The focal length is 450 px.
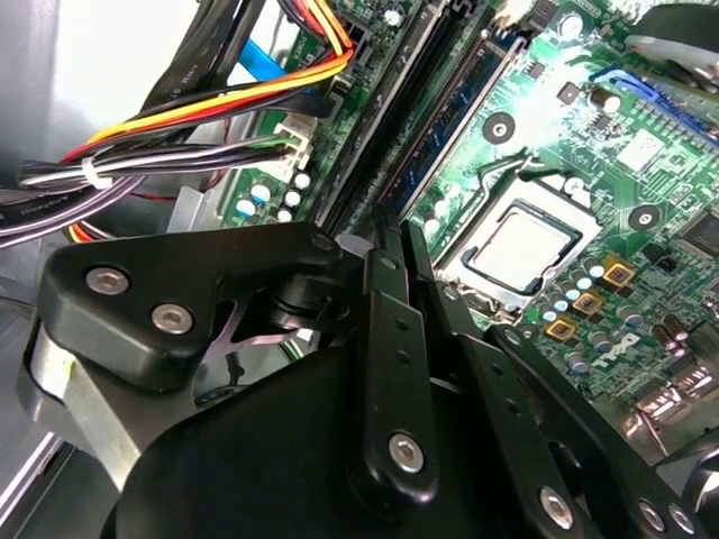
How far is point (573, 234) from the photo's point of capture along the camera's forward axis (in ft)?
0.602

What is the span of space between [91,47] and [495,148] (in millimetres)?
166

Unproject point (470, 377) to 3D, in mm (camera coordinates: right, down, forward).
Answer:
(24, 24, 94)

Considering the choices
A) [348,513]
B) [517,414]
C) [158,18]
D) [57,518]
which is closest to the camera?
[348,513]

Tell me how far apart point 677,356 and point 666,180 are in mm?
102

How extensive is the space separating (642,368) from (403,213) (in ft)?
0.512

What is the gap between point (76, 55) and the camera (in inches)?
7.05

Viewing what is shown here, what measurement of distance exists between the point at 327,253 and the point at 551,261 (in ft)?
0.387

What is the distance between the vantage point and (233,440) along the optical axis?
6.3 cm

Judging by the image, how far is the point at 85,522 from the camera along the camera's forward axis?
0.201 m

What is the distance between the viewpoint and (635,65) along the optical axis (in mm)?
149

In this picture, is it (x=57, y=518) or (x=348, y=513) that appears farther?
(x=57, y=518)

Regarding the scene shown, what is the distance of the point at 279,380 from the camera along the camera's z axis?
7.8 cm

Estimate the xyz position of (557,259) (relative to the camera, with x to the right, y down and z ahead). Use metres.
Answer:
(0.086, -0.003, 0.191)

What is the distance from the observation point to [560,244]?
18.6 centimetres

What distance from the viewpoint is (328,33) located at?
122mm

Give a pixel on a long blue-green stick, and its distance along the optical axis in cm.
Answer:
[455, 112], 16.2 cm

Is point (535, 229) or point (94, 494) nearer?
point (535, 229)
